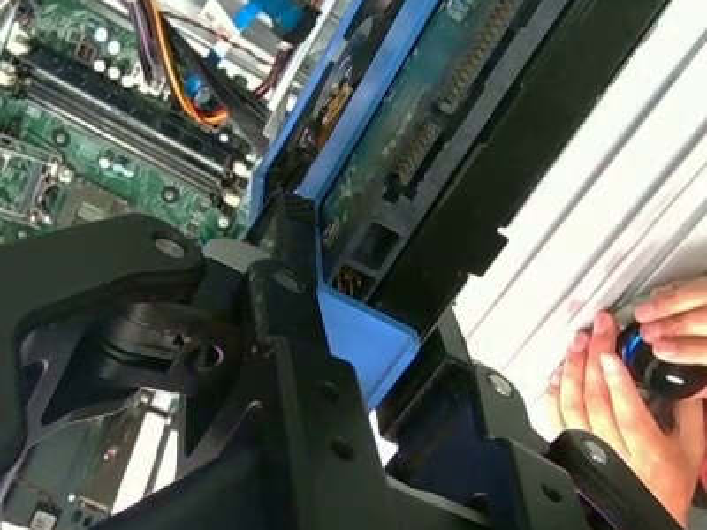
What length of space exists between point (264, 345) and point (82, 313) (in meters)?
0.02

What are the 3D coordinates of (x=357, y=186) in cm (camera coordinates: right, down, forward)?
(0.1, -1.5, 13.8)

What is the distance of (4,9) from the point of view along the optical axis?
401 millimetres

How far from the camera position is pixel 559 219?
19.25 inches

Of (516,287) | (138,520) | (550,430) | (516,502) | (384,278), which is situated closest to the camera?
(138,520)

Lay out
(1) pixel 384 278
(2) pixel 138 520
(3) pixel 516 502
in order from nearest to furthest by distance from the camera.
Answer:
(2) pixel 138 520, (3) pixel 516 502, (1) pixel 384 278

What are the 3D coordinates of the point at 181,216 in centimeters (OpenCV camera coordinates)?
(-11.3, -3.2, 45.6)

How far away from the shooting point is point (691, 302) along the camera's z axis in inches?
18.56

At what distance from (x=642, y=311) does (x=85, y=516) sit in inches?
15.32

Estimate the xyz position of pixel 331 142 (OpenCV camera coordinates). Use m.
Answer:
(-0.005, -0.027, 0.157)

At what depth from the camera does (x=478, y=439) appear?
10.9 centimetres

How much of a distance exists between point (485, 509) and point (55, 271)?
0.219 feet

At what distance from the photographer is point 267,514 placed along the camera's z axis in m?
0.07

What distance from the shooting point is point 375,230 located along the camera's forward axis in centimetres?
13.2

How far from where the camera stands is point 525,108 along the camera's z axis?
0.12m

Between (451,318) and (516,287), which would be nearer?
(451,318)

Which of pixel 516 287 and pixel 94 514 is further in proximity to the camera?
pixel 516 287

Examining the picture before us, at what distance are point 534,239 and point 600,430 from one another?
14.7 centimetres

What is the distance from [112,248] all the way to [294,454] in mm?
44

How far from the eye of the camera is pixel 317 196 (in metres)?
0.16

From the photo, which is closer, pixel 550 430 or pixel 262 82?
pixel 262 82

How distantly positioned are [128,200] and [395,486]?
1.304 feet

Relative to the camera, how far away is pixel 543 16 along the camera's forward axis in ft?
0.37
